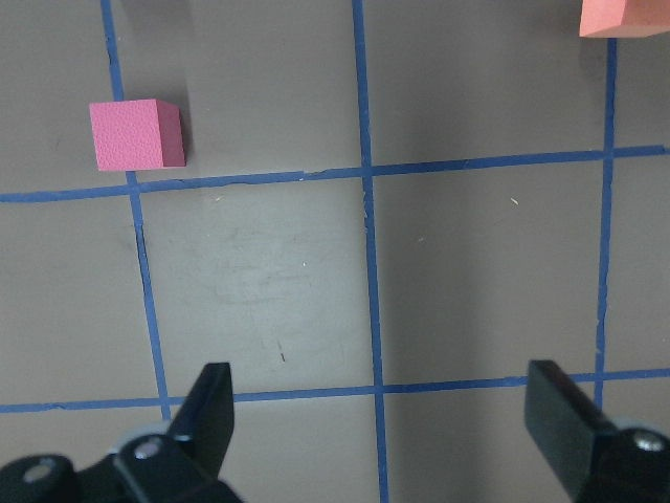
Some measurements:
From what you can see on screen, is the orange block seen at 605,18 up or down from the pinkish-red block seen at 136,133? up
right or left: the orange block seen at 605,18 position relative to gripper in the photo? right
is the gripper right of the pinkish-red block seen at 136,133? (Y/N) Y
